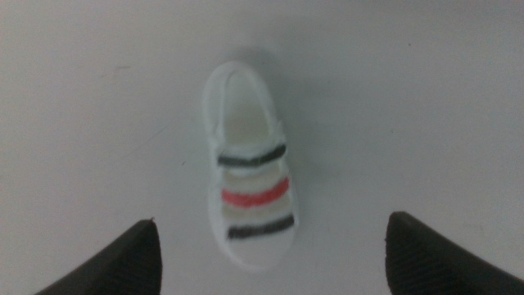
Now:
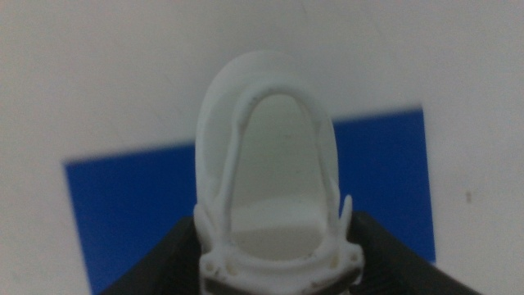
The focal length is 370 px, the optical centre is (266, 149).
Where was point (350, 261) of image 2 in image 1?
on the gripper
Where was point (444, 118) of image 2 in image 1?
out of view
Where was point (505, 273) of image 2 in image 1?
out of view
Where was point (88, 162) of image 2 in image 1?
out of view
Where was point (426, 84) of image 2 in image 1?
out of view
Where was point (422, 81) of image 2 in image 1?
out of view
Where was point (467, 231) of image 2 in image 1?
out of view
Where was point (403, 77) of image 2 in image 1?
out of view
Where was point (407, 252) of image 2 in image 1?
on the gripper
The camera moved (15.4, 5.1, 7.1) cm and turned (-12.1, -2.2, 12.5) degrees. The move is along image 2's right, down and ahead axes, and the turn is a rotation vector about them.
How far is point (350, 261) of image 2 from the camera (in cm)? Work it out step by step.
Match in image 1: it moves with the camera, so can't triangulate
Depth by eye ≈ 11.2 cm
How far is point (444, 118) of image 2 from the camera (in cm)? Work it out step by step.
Match in image 1: out of view, so can't triangulate
Depth by eye ≈ 19.7 cm
